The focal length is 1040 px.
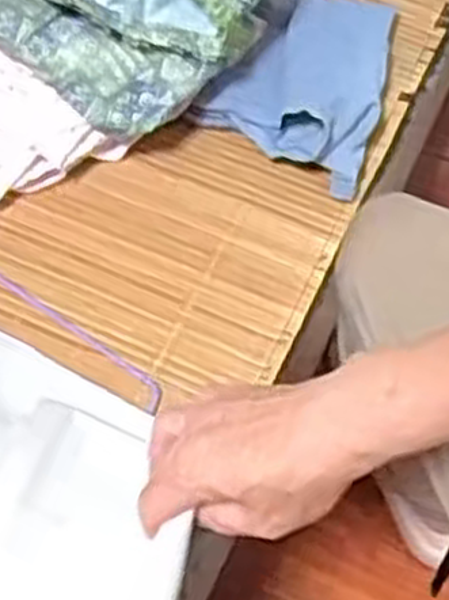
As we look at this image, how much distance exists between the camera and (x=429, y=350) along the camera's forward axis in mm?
460

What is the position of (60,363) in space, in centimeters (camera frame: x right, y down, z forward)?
(-10.3, 3.9, 65.9)

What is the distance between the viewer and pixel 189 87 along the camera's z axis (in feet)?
2.266

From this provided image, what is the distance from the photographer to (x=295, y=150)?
0.710 meters

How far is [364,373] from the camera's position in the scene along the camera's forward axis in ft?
1.580

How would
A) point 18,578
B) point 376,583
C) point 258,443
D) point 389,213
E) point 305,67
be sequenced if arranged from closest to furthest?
point 258,443 < point 18,578 < point 389,213 < point 305,67 < point 376,583

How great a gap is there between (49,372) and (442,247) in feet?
0.830

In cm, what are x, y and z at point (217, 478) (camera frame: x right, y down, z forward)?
(-0.3, 8.4, 50.3)

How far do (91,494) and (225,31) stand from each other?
0.300 m

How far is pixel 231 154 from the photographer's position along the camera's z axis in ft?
2.417

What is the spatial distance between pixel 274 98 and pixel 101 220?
14.8 centimetres

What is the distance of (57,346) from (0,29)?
213 millimetres

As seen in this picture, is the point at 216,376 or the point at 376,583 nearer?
the point at 216,376

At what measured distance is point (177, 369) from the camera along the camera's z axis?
663 millimetres

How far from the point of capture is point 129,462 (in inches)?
24.05

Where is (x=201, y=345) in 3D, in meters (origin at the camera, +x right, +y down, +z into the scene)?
(-0.015, 0.029, 0.671)

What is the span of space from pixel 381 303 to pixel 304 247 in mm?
85

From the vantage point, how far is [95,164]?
73.6 cm

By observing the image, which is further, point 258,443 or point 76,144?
point 76,144

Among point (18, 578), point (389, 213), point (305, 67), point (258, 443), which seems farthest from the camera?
point (305, 67)

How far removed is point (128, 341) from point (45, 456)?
0.313 ft

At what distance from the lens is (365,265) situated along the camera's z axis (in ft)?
2.103

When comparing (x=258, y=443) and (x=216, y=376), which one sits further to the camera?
(x=216, y=376)
